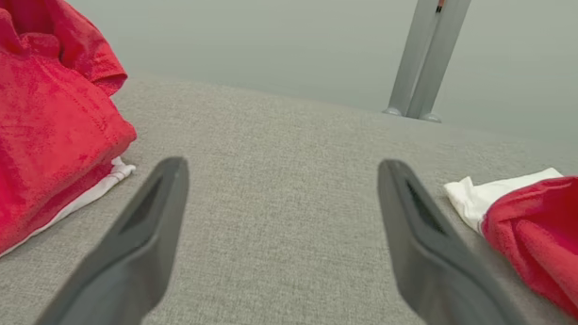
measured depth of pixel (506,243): 10.6 in
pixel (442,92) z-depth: 30.2 in
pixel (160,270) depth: 3.3 in
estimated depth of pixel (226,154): 13.7 in
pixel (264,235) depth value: 11.0 in
